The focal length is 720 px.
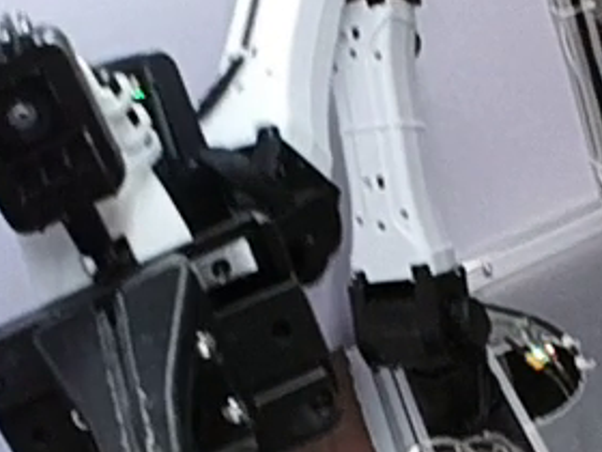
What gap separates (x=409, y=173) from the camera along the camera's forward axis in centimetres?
48.0

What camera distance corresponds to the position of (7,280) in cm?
71.6

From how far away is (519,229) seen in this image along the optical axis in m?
0.745

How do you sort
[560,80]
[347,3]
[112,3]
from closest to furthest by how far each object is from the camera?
[347,3] < [112,3] < [560,80]

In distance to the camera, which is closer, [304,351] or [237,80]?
[304,351]

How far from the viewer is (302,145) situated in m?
0.354

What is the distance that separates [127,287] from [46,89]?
0.180ft

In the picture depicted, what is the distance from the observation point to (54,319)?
0.607 feet

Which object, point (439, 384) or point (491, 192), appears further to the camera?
point (491, 192)

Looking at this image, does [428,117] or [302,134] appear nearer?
[302,134]

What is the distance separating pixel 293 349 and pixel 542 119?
567mm

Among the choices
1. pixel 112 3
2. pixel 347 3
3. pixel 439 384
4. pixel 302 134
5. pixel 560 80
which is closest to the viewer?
pixel 302 134

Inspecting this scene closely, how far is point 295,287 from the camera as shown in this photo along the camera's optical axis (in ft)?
0.689

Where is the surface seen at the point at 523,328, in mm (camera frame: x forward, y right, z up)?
(614, 197, -89)

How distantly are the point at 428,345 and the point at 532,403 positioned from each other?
5.11 inches

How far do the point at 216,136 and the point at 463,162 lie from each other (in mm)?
405

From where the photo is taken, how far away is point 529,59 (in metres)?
0.674

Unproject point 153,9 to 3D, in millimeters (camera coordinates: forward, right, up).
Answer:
(623, -132, 195)

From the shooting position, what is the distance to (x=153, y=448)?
0.458 ft

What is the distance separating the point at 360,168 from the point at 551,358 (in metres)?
0.237

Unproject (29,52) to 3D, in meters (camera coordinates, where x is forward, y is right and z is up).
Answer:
(0.160, -0.064, 0.041)

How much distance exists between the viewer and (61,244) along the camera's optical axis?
0.204 metres

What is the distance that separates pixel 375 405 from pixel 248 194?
0.350 metres
